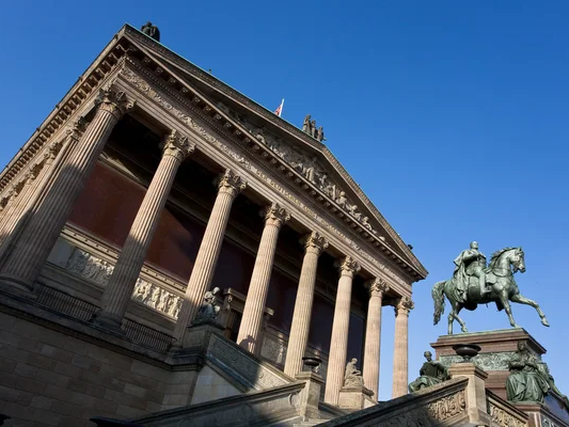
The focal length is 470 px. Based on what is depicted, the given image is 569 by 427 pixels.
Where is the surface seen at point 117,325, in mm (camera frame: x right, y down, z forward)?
(-5280, 3536, 14877)

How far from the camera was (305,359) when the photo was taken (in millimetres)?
12102

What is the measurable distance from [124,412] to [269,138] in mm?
14219

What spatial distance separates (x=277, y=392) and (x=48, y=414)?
255 inches

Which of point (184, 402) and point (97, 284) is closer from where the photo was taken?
point (184, 402)

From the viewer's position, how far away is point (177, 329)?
53.7ft

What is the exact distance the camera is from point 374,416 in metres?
7.20

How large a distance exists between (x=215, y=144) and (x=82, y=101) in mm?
5862

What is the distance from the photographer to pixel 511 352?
10.6 metres

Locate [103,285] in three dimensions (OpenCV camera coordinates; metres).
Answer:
(-7.25, 2.88, 18.76)

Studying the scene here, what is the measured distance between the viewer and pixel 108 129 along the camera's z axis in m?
17.1

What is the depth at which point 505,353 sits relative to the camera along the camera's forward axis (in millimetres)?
10702

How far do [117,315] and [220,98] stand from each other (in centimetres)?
1062

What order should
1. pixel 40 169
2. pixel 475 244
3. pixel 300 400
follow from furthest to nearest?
pixel 40 169 → pixel 475 244 → pixel 300 400

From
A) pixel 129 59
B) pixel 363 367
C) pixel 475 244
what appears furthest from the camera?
pixel 363 367

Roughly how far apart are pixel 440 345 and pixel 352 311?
1888 cm

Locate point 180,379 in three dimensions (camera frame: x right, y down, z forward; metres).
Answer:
(-3.23, 5.18, 14.64)

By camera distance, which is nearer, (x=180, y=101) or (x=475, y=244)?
(x=475, y=244)

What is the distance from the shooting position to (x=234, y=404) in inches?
399

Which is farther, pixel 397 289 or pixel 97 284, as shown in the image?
pixel 397 289

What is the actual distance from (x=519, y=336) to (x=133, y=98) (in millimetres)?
15023

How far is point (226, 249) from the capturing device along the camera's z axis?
24.0 meters

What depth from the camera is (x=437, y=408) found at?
812 cm
